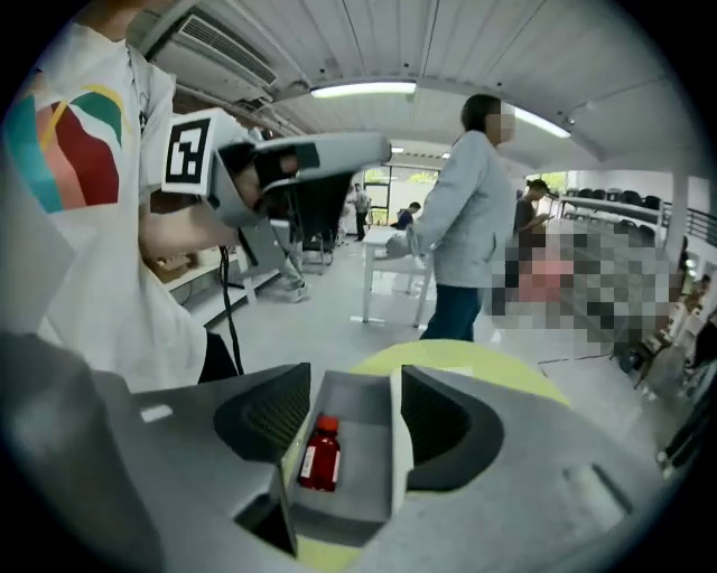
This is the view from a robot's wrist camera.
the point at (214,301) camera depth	155.3 centimetres
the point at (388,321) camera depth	162.7 centimetres
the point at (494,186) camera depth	43.6 centimetres
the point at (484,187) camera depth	44.6 centimetres
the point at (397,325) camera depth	157.9 centimetres
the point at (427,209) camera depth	49.2 centimetres
